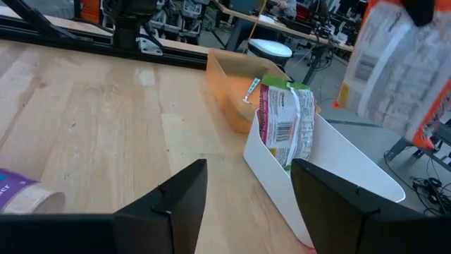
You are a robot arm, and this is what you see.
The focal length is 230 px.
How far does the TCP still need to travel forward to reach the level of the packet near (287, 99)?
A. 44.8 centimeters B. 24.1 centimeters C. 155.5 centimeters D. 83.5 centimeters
B. 24.1 centimeters
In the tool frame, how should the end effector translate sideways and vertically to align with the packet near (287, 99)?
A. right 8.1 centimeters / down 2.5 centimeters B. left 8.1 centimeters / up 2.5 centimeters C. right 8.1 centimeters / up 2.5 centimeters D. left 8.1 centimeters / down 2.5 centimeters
A. right 8.1 centimeters / down 2.5 centimeters
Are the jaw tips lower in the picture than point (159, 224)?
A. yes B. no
B. no
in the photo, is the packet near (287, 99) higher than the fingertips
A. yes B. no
A. yes
